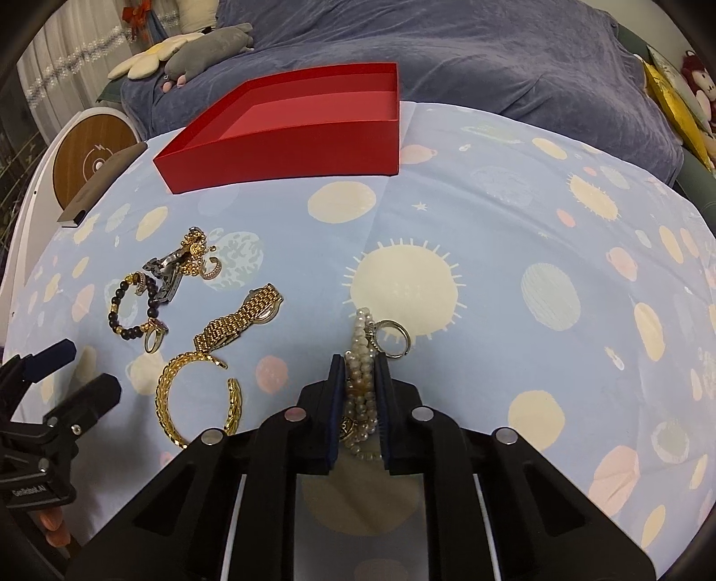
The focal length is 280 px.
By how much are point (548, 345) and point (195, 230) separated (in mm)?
259

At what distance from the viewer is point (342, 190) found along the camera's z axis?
203 millimetres

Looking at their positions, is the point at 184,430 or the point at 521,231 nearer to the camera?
the point at 184,430

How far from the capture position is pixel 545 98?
0.48m

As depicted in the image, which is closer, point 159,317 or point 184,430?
point 184,430

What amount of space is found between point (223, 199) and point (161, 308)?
11.1cm

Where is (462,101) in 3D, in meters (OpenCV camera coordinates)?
(0.276, -0.503, 0.570)

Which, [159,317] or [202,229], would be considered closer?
[159,317]

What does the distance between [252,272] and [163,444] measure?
124 mm

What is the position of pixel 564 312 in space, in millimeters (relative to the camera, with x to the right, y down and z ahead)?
(126, 14, 134)

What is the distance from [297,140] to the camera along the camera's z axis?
18.6 centimetres

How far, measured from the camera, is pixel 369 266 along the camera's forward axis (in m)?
0.16

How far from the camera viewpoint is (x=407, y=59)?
1.761ft

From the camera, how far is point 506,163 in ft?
0.69

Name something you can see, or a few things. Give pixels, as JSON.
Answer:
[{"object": "silver ring", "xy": [394, 340]}, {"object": "pearl bracelet", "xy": [360, 353]}]

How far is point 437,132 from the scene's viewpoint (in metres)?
0.24

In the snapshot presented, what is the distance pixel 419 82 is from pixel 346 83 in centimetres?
39.1

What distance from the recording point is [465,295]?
147 millimetres
